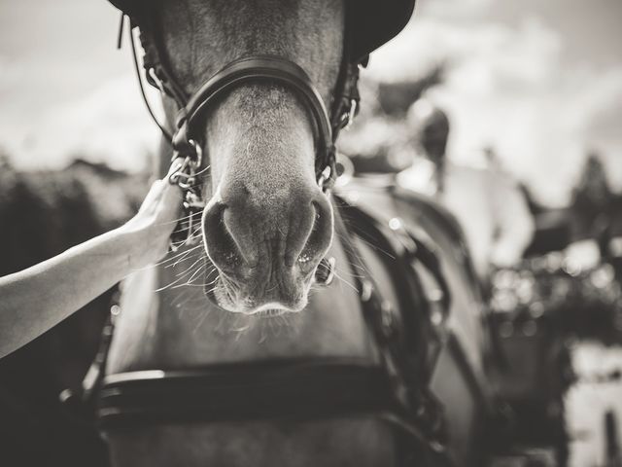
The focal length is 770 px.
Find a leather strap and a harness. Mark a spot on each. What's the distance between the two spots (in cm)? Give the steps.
Leather strap: pixel (246, 393), depth: about 136.9 cm
Harness: pixel (311, 377), depth: about 139.3 cm
Gap across the image: about 11.8 cm
Depth gap = 139.3 - 136.9 = 2.4 cm
Straight-line distance = sqrt(gap across the image^2 + depth gap^2) = sqrt(11.8^2 + 2.4^2) = 12.0 cm
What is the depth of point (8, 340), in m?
1.076
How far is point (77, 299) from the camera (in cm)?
115.1
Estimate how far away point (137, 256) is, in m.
1.243
